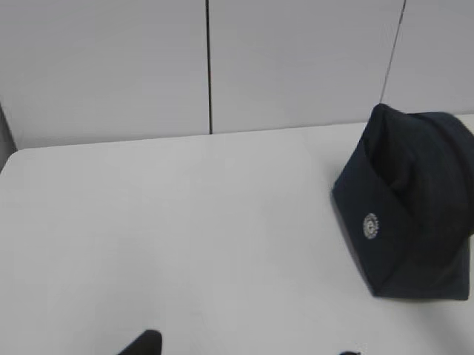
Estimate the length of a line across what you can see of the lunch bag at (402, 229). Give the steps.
Physical size ~ 23.9 cm
Edge pixels: (402, 112), (402, 299)
Size in pixels = 299 - 112 = 187 px
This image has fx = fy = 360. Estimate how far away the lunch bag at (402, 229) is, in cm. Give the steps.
Depth = focal length * physical size / size in pixels = 360 * 23.9 / 187 = 46.0 cm
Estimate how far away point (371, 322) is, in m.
0.446
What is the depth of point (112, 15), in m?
0.626
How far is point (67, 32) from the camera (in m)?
0.634
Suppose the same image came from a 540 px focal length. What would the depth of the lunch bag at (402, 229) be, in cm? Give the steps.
Depth = focal length * physical size / size in pixels = 540 * 23.9 / 187 = 69.0 cm
